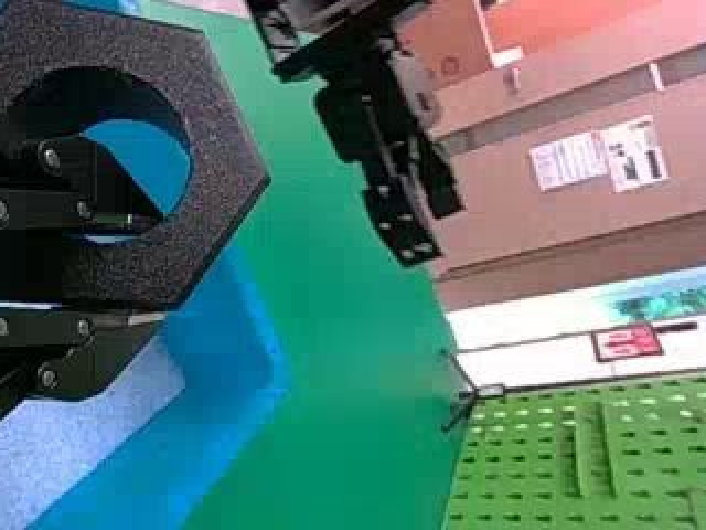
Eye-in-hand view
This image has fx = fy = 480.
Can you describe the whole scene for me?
On the left, black gripper fingers hold a speckled dark hexagonal ring above a blue container that sits on a green surface. Another black mechanical device reaches in from the top. On the right are brown cardboard boxes with white labels, a small red sign, and a green panel full of holes.

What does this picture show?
A black gripper holds a dark hexagonal piece with a round hole over a blue container on a green surface, with another black mechanical device and cardboard boxes nearby.

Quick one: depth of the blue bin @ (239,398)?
0.35 metres

